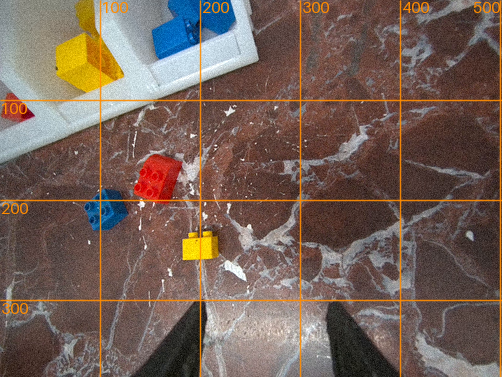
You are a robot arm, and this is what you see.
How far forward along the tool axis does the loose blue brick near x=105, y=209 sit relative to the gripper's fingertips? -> 14 cm in the pointing direction.
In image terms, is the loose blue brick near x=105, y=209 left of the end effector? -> Yes.
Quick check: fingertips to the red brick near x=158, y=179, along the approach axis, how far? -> 14 cm along the approach axis.
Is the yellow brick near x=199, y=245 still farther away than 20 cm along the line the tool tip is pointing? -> No.
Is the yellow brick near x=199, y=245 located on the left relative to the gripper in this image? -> Yes.
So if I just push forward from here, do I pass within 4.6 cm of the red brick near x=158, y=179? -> No.
